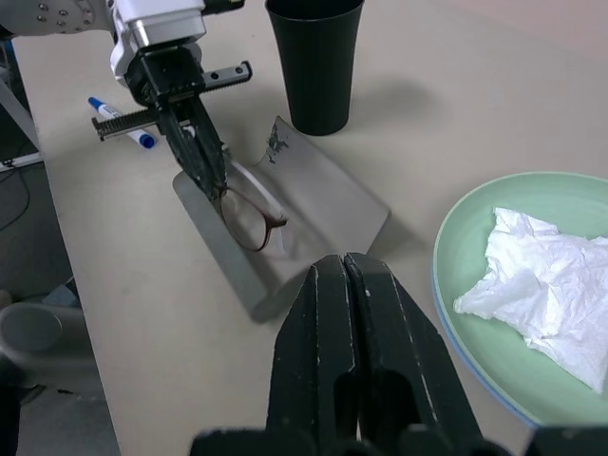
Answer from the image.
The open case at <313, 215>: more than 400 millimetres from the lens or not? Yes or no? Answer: no
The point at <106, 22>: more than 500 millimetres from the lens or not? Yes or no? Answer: no
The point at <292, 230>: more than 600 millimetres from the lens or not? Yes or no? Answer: no
